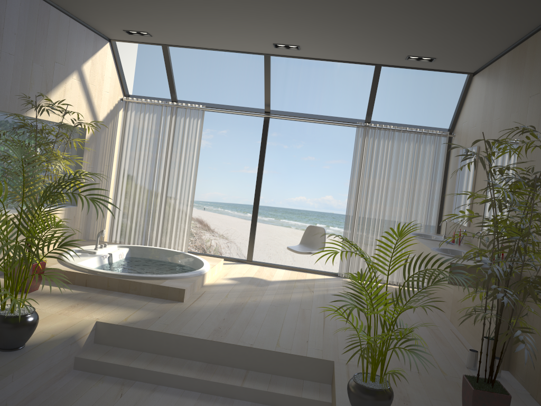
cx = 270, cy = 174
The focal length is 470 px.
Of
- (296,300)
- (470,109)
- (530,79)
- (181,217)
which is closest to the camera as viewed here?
(530,79)

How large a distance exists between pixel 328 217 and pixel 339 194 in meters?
0.91

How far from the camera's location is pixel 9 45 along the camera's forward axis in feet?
14.0

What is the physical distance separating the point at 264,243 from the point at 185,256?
36.2ft

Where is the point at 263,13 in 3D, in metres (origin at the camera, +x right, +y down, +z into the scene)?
(-0.07, -1.50, 4.33)

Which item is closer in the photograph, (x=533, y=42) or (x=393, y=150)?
(x=533, y=42)

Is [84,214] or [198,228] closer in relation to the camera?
[84,214]

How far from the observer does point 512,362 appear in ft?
11.7

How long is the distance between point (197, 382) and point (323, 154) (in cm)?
1377

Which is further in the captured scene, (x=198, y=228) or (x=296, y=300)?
(x=198, y=228)

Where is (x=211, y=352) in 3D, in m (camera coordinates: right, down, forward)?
(-0.44, 1.33, 3.50)

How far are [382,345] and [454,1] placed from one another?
2.56 m

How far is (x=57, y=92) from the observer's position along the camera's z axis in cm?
508

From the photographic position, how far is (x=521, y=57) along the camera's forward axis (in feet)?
13.6

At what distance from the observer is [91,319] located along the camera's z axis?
364cm

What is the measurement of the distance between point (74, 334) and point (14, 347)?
1.44ft

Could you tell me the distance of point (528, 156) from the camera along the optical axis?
3742mm

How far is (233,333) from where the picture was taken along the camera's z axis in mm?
3712

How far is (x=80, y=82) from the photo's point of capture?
5.50m

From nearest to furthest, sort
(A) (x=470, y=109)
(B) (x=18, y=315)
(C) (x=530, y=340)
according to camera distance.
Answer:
(C) (x=530, y=340) → (B) (x=18, y=315) → (A) (x=470, y=109)

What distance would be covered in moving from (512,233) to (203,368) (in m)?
2.28

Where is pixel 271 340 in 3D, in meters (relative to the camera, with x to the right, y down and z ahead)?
(0.01, 1.29, 3.67)

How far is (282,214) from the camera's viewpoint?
16.7 metres
